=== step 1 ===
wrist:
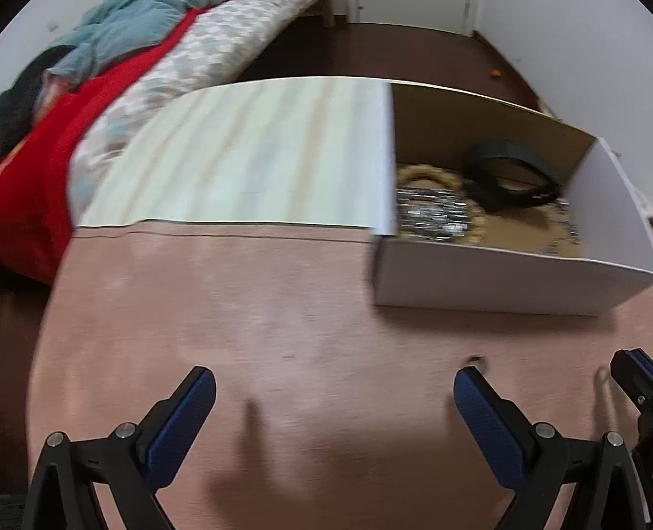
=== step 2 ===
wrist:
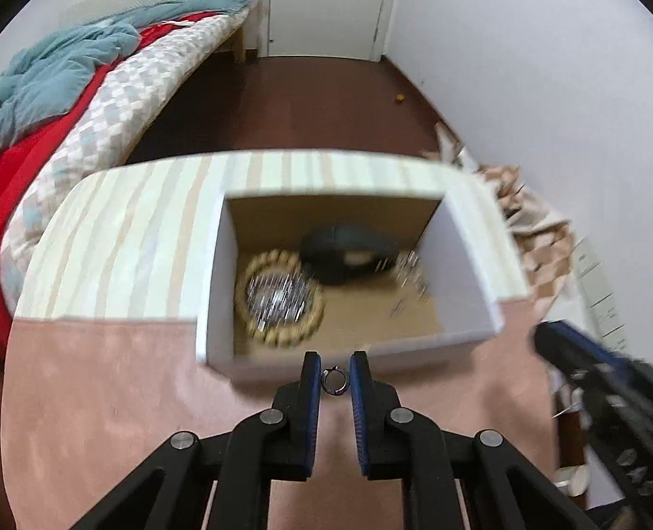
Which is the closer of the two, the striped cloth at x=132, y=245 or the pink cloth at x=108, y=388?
Of the striped cloth at x=132, y=245 and the pink cloth at x=108, y=388, the camera is closer to the pink cloth.

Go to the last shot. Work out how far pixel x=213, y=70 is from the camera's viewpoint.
The image puts pixel x=213, y=70 at a depth of 1.573 m.

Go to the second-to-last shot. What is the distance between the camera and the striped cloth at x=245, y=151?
The range from the camera to the striped cloth at x=245, y=151 is 0.234 m.

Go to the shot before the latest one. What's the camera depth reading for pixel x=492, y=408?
The estimated depth of pixel x=492, y=408 from the camera is 0.074 m.

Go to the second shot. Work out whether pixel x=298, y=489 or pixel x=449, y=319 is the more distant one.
Of the two, pixel x=298, y=489 and pixel x=449, y=319, the farther is pixel x=449, y=319.

